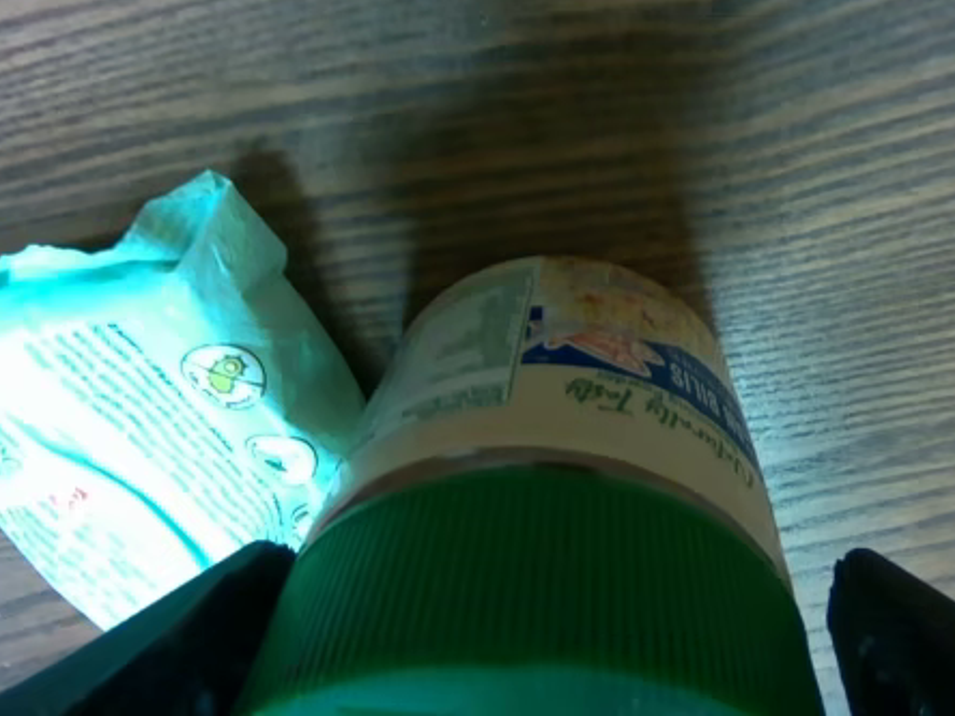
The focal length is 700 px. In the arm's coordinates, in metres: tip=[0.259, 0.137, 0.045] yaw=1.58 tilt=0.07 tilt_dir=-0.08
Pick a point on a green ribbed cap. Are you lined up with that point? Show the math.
Green ribbed cap: at (523, 588)
Going straight down, the gripper lands at: (571, 372)
Offset right in the picture ≈ -0.003 m
Offset up in the picture ≈ 0.024 m (measured in the arm's xy plane; from this camera angle, the point appears below the landing spot)
Picture right, in the arm's axes = (cos(yaw), sin(yaw)) = (cos(1.58), sin(1.58)) = (-0.009, 1.000)
Picture up, in the arm's axes = (-sin(yaw), cos(yaw)) = (-1.000, -0.009)
Move = offset right * picture right + offset up * picture up = -0.003 * (-0.009, 1.000) + 0.024 * (-1.000, -0.009) = (-0.024, -0.003) m
New position = tip + move = (0.259, 0.137) + (-0.024, -0.003) = (0.235, 0.134) m
Distance to move = sqrt((-0.024)^2 + (-0.003)^2) = 0.024 m
Lined up (within 0.02 m)? 0.024 >= 0.02, so no
